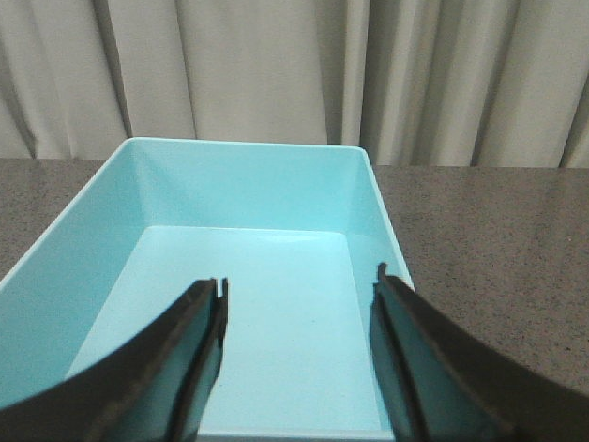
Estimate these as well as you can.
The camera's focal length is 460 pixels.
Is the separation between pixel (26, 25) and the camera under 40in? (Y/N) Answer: Y
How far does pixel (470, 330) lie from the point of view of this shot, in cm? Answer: 39.0cm
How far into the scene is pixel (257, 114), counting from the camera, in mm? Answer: 629mm
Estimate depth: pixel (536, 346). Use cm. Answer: 37.9cm
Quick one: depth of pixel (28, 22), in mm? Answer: 553mm
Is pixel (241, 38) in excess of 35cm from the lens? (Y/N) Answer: Y
